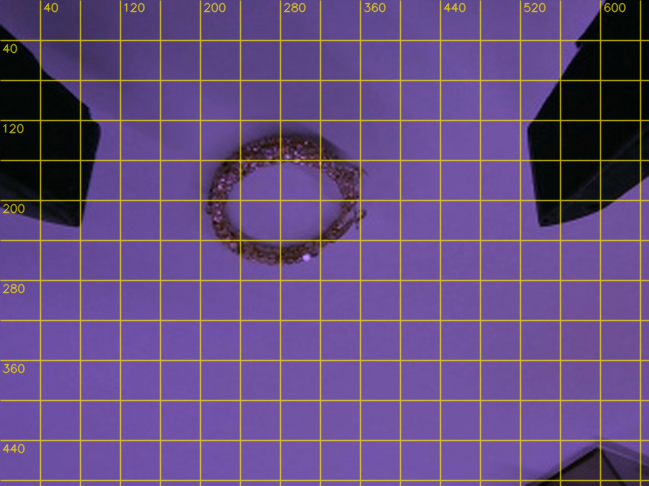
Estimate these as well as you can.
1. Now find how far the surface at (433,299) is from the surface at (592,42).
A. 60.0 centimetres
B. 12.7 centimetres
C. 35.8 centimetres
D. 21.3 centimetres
B.
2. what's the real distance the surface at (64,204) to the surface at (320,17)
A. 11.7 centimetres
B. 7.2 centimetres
B.
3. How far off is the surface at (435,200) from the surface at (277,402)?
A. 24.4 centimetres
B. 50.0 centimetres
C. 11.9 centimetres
C.
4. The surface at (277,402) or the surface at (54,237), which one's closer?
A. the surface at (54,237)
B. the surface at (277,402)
A.
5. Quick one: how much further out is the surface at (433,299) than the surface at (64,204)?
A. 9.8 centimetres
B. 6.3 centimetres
A.
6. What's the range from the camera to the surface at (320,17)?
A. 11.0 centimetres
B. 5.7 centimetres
A.
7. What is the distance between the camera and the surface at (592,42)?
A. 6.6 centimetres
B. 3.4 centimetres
A.
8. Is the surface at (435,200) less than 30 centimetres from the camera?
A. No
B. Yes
B.
